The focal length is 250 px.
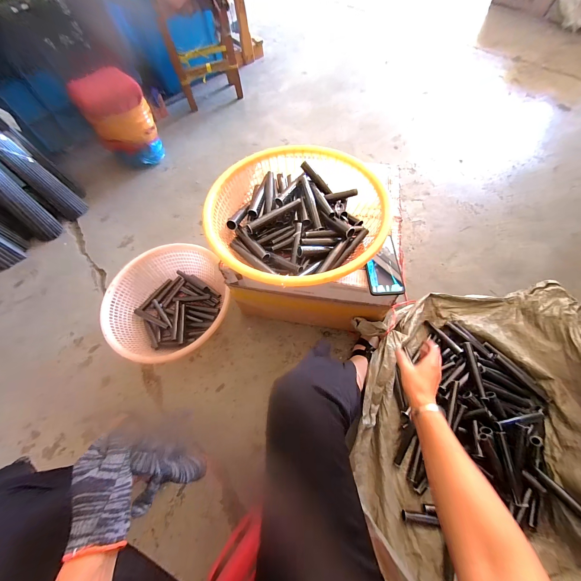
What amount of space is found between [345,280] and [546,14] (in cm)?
253.8

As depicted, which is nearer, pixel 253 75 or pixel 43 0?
pixel 43 0

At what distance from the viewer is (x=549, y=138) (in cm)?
120.2

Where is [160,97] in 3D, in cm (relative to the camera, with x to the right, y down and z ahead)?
(-70.3, -104.0, 135.5)

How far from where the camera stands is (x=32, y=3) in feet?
2.953

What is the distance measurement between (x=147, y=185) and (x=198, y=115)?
1.862 feet

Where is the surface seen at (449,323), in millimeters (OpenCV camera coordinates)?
(501, 105, 794)

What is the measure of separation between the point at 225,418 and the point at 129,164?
1248 mm

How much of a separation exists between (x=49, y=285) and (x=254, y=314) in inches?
30.28

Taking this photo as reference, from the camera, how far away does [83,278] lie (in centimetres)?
96.1

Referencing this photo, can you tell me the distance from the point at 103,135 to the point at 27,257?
62.5cm

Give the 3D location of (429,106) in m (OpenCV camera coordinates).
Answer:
(0.749, -0.994, 1.358)

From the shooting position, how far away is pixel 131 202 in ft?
3.895

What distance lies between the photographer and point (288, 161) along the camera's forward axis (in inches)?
26.25

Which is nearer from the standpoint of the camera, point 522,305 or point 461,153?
point 522,305

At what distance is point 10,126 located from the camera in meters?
0.950

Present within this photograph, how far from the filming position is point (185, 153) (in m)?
1.335

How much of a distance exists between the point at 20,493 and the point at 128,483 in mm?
198

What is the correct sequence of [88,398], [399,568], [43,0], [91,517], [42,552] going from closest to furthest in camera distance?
[91,517], [42,552], [399,568], [88,398], [43,0]

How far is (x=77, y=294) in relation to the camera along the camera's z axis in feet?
3.013

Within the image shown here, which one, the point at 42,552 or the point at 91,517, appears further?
the point at 42,552

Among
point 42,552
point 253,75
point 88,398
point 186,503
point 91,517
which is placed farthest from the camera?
point 253,75

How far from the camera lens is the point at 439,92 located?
1397 millimetres
